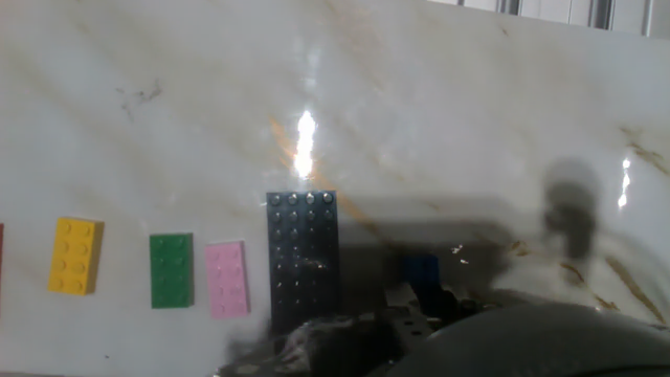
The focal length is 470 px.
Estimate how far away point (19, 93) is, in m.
0.210
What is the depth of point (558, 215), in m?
0.226
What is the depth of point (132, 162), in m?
0.214
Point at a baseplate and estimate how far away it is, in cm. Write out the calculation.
Pixel: (304, 242)
Endpoints: (301, 193), (307, 320)
Apparent size = √((307 - 301)² + (320 - 193)²) = 127 px
Physical size ≈ 5.8 cm
Depth = focal length × physical size / apparent size = 470 × 5.8 / 127 = 21.5 cm
